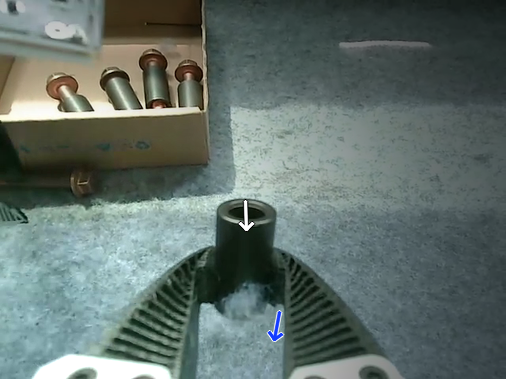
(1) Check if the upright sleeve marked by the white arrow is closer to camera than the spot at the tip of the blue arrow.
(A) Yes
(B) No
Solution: A
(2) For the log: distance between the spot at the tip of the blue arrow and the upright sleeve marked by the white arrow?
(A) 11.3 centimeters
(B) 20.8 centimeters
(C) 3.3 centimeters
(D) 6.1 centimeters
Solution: A
